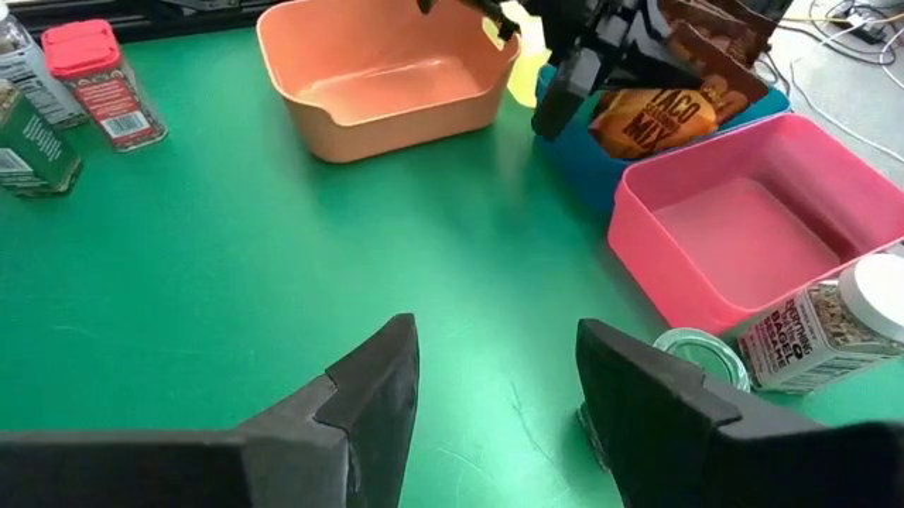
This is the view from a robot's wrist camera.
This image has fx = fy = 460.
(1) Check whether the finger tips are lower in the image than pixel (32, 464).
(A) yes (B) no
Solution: B
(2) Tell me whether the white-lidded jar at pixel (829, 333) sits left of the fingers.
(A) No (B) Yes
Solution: A
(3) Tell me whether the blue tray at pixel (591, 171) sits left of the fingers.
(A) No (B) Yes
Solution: A
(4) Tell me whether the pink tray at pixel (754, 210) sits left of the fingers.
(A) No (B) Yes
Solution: A
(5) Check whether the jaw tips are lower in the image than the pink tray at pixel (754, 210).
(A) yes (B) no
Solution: A
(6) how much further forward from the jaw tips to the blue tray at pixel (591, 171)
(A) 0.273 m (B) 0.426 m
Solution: A
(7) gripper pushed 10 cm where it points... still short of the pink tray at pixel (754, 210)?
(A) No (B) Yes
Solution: B
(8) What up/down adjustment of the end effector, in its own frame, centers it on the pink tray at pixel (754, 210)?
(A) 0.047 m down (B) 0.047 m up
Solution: A
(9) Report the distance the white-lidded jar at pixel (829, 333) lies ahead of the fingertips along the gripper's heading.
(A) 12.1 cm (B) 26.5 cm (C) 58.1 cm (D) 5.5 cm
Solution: A
